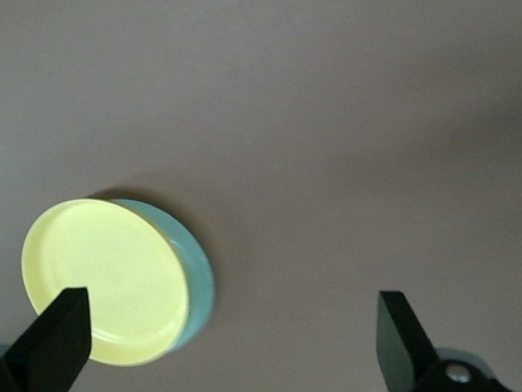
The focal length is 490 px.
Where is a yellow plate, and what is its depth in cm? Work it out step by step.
Pixel: (90, 243)
Endpoints: (36, 220), (177, 338)
Apparent size = sqrt((177 - 36)^2 + (338 - 220)^2) = 184 px
Actual size ≈ 18.7 cm
Distance from the camera = focal length * actual size / apparent size = 490 * 18.7 / 184 = 49.8 cm
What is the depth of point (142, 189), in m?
0.507
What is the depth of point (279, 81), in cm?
44.8
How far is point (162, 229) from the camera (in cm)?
47.9
